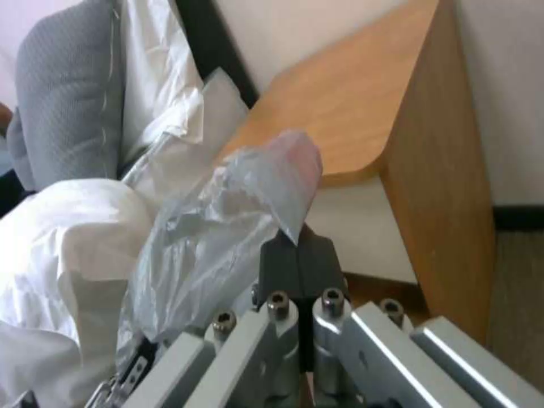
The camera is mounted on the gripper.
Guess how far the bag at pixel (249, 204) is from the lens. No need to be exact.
Around 147 mm.
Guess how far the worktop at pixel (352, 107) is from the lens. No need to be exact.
Around 363 mm.
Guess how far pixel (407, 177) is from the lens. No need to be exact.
Around 311 mm.
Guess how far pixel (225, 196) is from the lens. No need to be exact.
Around 149 mm.
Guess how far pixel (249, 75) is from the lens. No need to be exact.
Around 774 mm.
